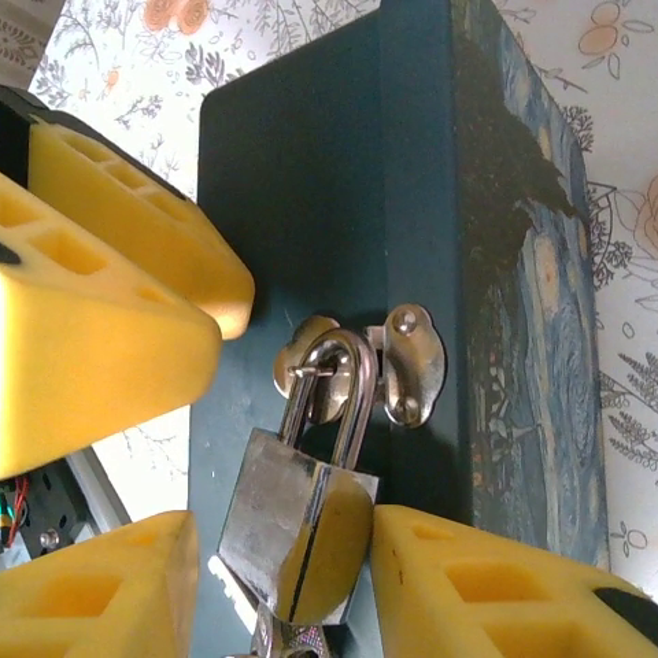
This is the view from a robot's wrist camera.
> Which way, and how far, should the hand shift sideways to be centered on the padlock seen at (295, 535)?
Right 0.2 centimeters.
